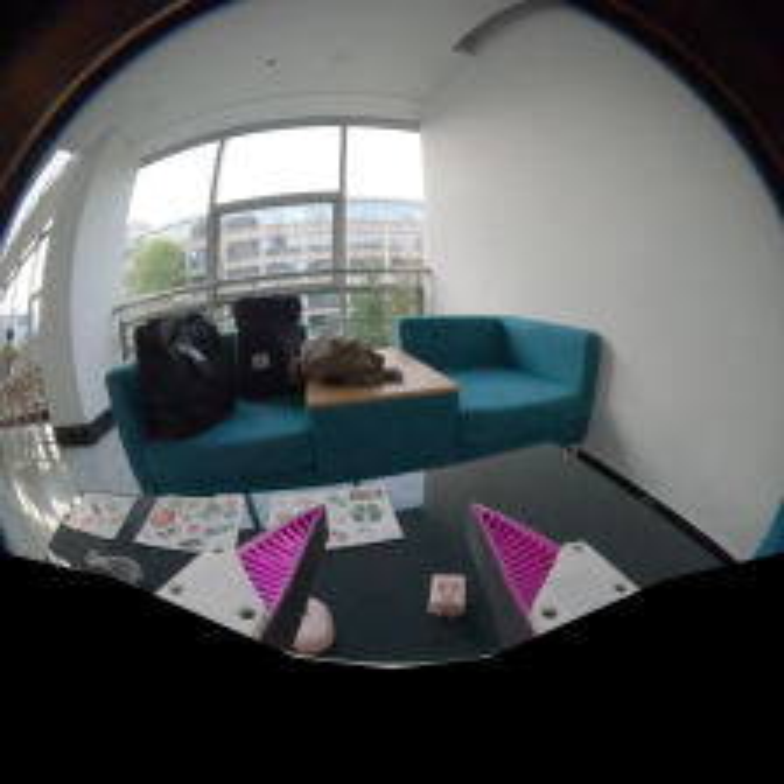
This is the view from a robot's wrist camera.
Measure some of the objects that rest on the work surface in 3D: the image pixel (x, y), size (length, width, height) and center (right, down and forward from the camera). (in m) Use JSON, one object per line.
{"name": "pink cube", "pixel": [449, 589], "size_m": [0.047, 0.042, 0.032], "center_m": [0.063, 0.240, 0.294]}

